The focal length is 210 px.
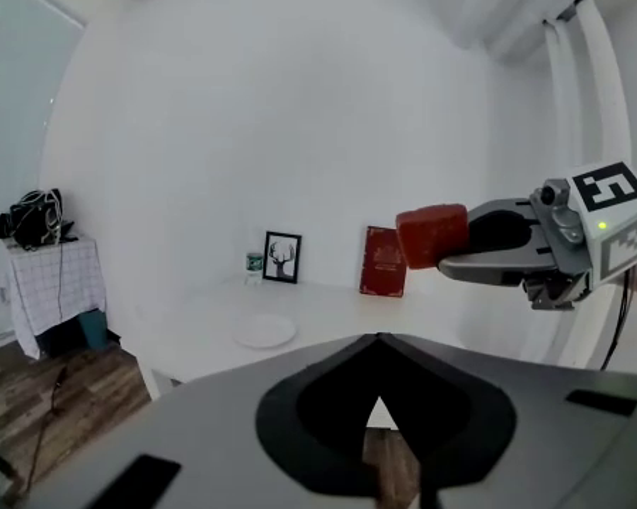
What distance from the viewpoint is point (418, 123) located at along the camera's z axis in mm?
686

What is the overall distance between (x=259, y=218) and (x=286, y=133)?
0.37 metres

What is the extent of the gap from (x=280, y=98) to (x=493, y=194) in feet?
3.27

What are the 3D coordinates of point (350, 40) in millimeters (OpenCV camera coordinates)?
(85, -932, 659)

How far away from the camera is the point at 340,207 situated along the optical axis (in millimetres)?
822

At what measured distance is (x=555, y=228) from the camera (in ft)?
0.36

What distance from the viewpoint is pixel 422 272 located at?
31.59 inches

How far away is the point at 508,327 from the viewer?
74.0 cm

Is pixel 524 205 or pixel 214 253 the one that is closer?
pixel 524 205

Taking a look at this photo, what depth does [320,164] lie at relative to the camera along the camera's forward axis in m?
0.80

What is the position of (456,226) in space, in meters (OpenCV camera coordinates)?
(0.115, -0.021, 0.154)

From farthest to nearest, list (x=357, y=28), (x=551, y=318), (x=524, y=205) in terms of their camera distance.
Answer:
1. (x=357, y=28)
2. (x=551, y=318)
3. (x=524, y=205)

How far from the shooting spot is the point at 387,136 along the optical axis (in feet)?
2.38

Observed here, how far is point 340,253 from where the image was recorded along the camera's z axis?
0.86 metres

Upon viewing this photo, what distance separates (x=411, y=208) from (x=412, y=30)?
85.6 cm

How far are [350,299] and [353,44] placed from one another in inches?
42.41

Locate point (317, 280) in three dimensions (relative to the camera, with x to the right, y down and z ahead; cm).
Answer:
(-0.4, 10.9, 90.2)

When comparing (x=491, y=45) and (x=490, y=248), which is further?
(x=491, y=45)

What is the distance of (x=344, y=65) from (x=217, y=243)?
3.130 ft

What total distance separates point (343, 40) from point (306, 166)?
2.010ft

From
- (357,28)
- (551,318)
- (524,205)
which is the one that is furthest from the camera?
(357,28)

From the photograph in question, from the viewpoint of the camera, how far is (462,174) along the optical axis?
2.256 feet

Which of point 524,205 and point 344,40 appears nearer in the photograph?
point 524,205
